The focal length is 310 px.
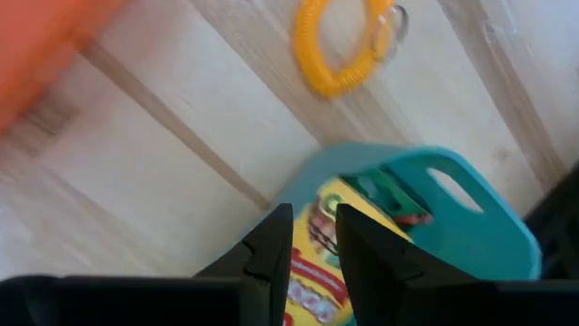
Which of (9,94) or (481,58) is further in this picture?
(481,58)

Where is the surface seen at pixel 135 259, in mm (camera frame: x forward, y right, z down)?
(142, -72, 45)

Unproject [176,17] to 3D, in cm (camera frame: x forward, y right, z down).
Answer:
(12.1, -4.5, -5.8)

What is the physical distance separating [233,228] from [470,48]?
0.155m

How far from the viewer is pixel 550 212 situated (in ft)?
0.663

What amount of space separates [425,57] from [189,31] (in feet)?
0.376

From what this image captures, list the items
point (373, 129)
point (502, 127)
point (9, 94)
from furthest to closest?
point (502, 127), point (373, 129), point (9, 94)

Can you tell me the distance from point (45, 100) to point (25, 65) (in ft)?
0.043

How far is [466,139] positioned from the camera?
17.7cm

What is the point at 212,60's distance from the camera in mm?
129

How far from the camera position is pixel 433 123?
0.551ft

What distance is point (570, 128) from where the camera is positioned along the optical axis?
19.9cm

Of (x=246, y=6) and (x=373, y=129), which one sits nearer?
(x=246, y=6)

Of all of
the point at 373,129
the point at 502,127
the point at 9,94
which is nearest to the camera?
the point at 9,94

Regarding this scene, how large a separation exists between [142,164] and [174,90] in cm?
3.5

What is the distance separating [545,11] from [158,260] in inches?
9.54

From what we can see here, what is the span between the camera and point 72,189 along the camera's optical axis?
12.6 cm

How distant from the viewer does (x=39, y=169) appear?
12.1cm

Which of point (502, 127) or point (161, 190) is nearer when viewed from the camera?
point (161, 190)

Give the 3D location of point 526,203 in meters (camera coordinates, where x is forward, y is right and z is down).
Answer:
(0.206, 0.159, 0.027)

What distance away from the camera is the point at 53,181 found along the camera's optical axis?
12.4 cm

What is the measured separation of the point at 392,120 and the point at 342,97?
1.24 inches

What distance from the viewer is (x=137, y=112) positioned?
0.413 feet
